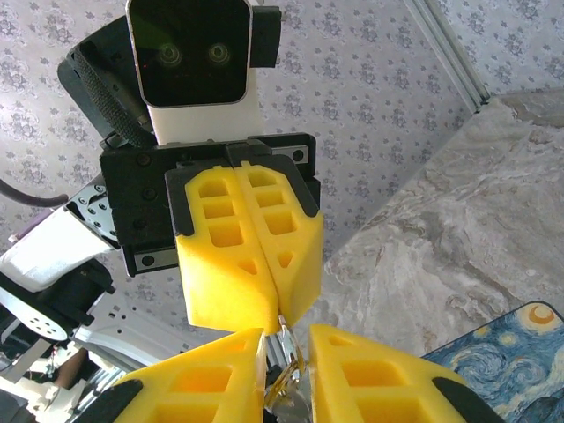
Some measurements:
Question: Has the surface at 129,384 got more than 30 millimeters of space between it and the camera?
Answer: yes

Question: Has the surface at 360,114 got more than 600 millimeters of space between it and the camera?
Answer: yes

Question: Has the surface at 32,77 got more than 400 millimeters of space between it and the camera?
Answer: yes

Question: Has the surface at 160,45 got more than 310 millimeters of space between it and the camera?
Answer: no

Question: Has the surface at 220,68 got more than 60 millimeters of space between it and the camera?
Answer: yes

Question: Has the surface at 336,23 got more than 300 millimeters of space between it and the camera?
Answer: yes

